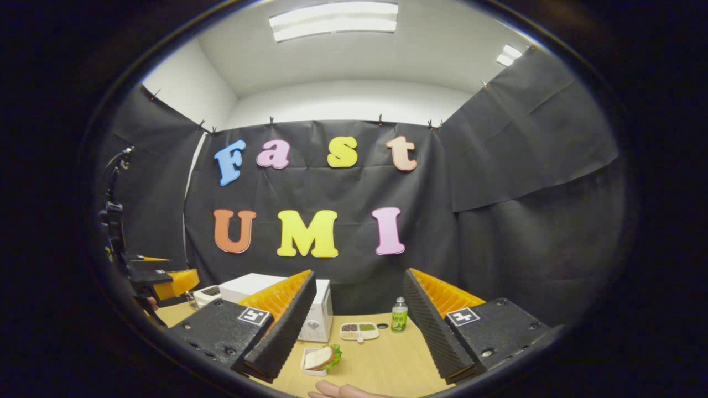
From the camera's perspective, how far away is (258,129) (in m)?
1.020

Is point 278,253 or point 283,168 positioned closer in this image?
point 278,253

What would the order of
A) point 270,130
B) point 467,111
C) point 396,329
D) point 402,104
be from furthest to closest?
point 402,104, point 270,130, point 467,111, point 396,329

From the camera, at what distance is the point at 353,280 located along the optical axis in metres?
0.883

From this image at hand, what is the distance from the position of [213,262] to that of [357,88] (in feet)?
7.581

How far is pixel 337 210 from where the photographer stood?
1.010m

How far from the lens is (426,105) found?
1.606 meters

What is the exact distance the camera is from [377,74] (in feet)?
5.327

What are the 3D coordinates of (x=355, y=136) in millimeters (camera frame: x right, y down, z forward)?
(-9, -501, 1105)

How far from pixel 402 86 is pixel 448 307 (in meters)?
2.411

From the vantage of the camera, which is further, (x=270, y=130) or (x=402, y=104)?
(x=402, y=104)

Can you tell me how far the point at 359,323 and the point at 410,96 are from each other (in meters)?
2.359

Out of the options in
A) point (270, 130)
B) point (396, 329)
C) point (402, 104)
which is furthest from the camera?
point (402, 104)

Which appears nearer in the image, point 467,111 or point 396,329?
point 396,329

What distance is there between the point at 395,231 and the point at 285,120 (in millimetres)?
1167

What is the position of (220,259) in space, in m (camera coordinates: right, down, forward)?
(-0.824, 0.390, 0.771)

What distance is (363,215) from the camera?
3.283 ft

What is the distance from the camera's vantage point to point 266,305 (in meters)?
0.081

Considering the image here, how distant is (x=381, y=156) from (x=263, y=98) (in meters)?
1.860

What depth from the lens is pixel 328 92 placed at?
1616 millimetres

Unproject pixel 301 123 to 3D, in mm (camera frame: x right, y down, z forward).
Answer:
(-397, -642, 1096)

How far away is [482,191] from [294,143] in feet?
3.866

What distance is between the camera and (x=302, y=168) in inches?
41.16
